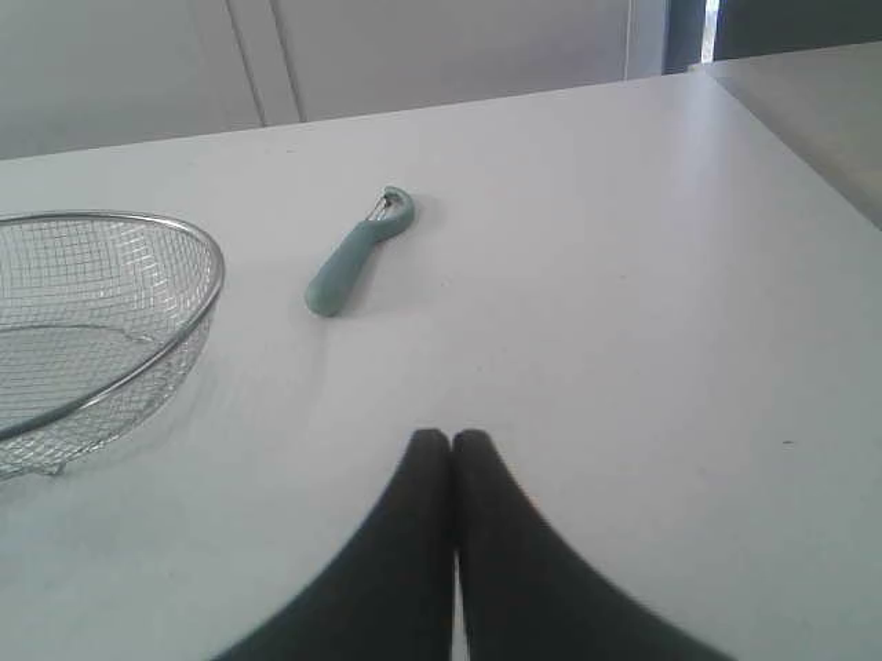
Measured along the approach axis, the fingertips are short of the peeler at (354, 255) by 0.35 meters.
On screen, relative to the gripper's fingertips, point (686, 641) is lower.
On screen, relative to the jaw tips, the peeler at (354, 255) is higher.
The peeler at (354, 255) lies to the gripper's left.
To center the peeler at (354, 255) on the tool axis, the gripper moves 0.06 meters left and 0.06 meters down.
